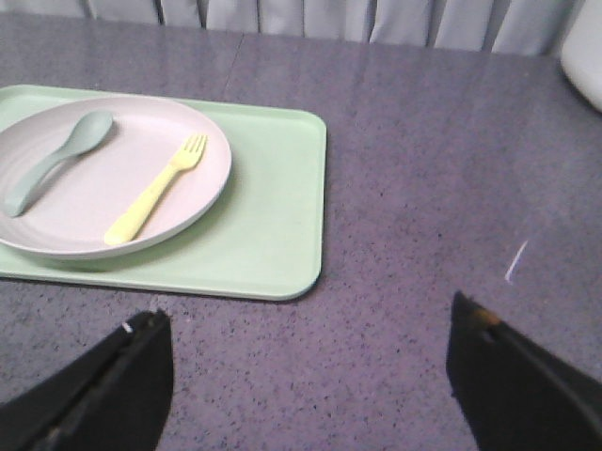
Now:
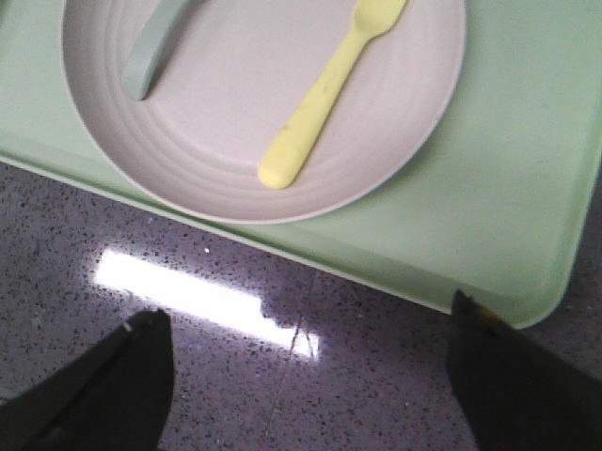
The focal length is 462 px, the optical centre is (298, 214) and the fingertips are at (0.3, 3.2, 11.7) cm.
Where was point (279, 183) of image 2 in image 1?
[119, 241]
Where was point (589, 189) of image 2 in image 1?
[320, 225]
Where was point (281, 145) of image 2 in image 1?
[121, 221]
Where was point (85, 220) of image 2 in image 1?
out of view
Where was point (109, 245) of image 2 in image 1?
out of view
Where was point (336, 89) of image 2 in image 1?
[159, 192]
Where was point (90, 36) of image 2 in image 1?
out of view
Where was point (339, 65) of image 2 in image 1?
[160, 181]
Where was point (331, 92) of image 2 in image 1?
[156, 193]
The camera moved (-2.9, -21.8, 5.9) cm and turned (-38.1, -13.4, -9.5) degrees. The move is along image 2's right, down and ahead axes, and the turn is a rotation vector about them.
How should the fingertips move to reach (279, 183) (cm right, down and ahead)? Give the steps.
Match in image 1: (119, 241)
Lens distortion: small
With the camera's turn undone = (119, 241) rotated by (38.1, 13.4, 9.5) degrees = (239, -125)
Shift in y = -125 - 183 = -308 px
Pixels from centre = -125 - 214 = -339 px
Depth = (focal length * move down - pixels from centre * move ahead) / shift = (462 * (-21.8) - (-339) * 5.9) / (-308) = (-10071.6 - (-2000.1)) / (-308) = -8071.5 / (-308) = 26.2 cm
Right of the camera = (x - centre x) * depth / focal length = (279 - 298) * 26.2 / 462 = -1.1 cm
Down from the camera = (y - centre y) * depth / focal length = (183 - 214) * 26.2 / 462 = -1.8 cm
Offset = (right, down, depth) - fingertips = (-1.1, -1.8, 26.2) - (0.3, 3.2, 11.7) = (-1.4, -5.0, 14.5) cm
If I closed now, would that point be between the fingertips? no
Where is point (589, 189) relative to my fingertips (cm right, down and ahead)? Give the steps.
Match in image 1: (320, 225)
Lens distortion: small
With the camera's turn undone = (320, 225) rotated by (38.1, 13.4, 9.5) degrees = (485, -123)
Shift in y = -123 - 189 = -312 px
Pixels from centre = -123 - 214 = -337 px
Depth = (focal length * move down - pixels from centre * move ahead) / shift = (462 * (-21.8) - (-337) * 5.9) / (-312) = (-10071.6 - (-1988.3)) / (-312) = -8083.3 / (-312) = 25.9 cm
Right of the camera: about 16.1 cm
Down from the camera: about -1.4 cm
Offset = (right, down, depth) - fingertips = (16.1, -1.4, 25.9) - (0.3, 3.2, 11.7) = (15.8, -4.6, 14.2) cm
If I closed now, would that point be between the fingertips? no
